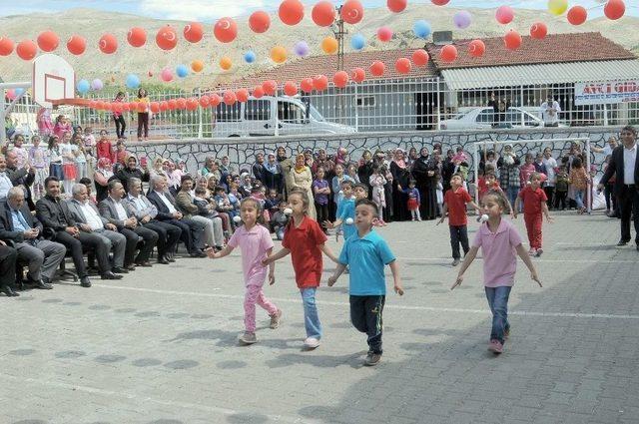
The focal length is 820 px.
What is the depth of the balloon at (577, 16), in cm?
1219.5
